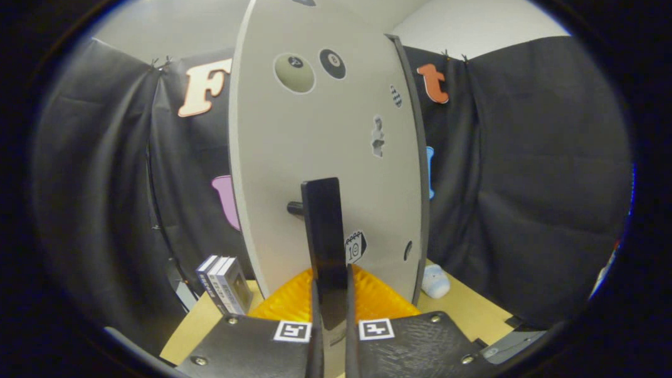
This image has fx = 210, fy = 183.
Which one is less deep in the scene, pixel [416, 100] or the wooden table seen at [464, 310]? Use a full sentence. Comparing pixel [416, 100] and the wooden table seen at [464, 310], the smaller distance from the camera belongs to pixel [416, 100].
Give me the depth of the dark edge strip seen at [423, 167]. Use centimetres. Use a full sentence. The camera sees the dark edge strip seen at [423, 167] at a depth of 38.1 centimeters.
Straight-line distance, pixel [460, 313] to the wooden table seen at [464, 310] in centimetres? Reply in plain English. Straight-line distance, pixel [460, 313] to the wooden table seen at [464, 310]: 2.4 centimeters.
